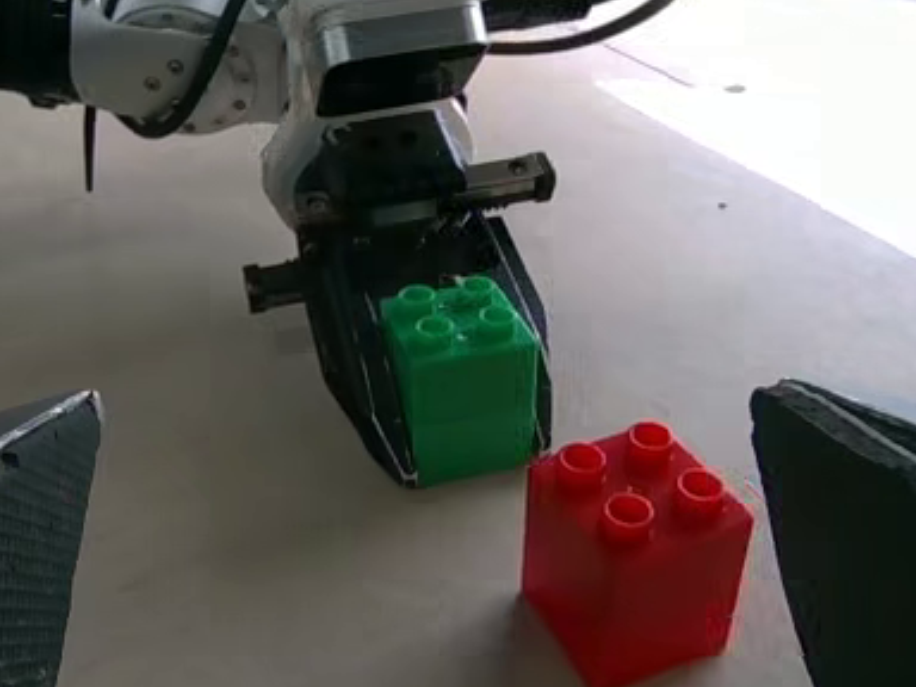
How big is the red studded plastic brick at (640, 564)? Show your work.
Actual size ≈ 4.6 cm
Opposite edges: (597, 443), (675, 663)
Size in pixels = √((675 − 597)² + (663 − 443)²) = 233 px
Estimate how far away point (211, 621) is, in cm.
20.2
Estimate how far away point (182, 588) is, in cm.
21.1
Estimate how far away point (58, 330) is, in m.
0.30
